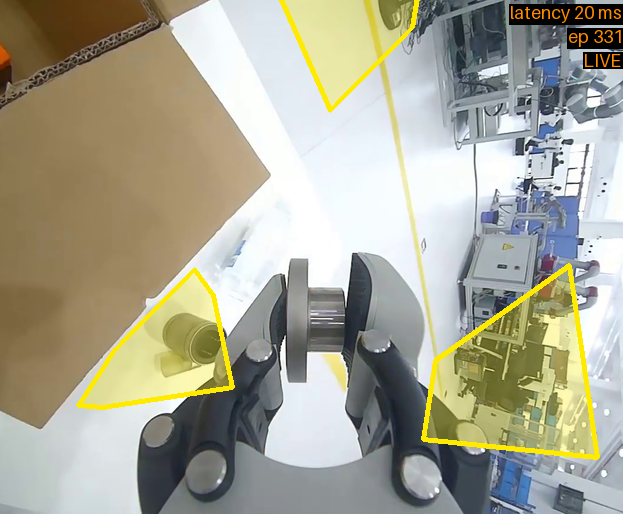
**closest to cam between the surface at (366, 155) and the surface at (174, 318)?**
The surface at (174, 318)

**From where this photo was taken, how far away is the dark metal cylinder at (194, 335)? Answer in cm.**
Around 32.6 cm

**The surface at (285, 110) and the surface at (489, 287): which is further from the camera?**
The surface at (489, 287)

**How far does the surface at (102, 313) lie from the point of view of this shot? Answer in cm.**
Around 16.5 cm

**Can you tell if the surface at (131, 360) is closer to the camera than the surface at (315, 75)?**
Yes

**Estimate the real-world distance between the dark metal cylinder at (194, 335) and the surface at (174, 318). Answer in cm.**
Around 5.6 cm

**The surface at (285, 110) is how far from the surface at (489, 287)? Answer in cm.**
Around 390.6 cm

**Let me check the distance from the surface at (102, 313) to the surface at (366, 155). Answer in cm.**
Around 206.0 cm

